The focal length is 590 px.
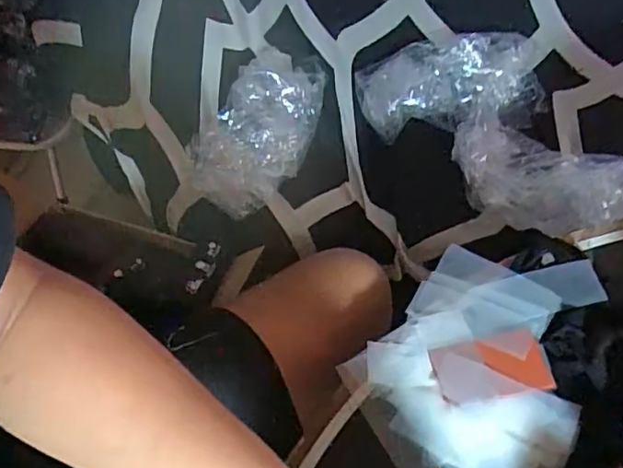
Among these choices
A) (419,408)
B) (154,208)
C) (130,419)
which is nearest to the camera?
(130,419)

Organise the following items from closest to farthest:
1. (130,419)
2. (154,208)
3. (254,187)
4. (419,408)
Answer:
(130,419) → (419,408) → (254,187) → (154,208)

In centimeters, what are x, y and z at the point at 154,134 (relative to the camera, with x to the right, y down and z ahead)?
(-28.2, -17.7, 105.3)

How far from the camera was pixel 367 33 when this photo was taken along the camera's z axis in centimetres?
112.2

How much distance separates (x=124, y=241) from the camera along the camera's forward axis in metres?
1.053

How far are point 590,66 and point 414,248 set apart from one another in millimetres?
456

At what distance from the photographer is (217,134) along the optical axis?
38.21 inches

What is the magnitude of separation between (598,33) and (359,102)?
16.78 inches

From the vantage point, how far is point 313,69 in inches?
38.59

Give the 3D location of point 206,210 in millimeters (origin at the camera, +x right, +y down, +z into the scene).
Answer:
(-174, -39, 982)

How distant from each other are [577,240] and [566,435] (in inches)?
7.65

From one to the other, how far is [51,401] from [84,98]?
34.67 inches

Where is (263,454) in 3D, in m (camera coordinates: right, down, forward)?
(-0.026, 0.118, 0.322)

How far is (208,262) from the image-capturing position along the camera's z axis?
0.897m

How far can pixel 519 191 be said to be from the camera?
0.906 m

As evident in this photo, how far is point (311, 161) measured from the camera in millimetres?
1001

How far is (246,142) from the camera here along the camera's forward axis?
956mm

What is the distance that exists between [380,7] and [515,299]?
0.755 m

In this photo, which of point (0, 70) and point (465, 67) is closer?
point (465, 67)

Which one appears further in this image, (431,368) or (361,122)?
(361,122)

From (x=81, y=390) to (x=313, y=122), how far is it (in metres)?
0.757

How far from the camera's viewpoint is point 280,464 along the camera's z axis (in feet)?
1.051

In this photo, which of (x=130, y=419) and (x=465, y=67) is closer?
(x=130, y=419)
